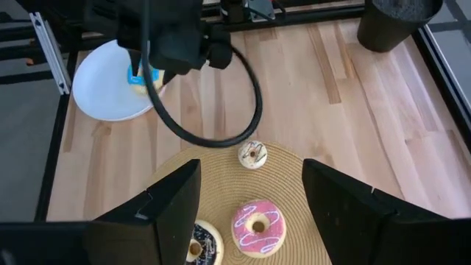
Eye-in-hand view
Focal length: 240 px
The sideways direction that takes the gripper away from the chocolate donut at x=196, y=246 is right.
In this shot, the vertical image direction of the tiny cream donut at x=252, y=154 with respect to the pink iced donut at x=257, y=226 is up.
Looking at the image, the chocolate donut at x=196, y=246 is positioned relative to the tiny cream donut at x=252, y=154 in this vertical direction: down.
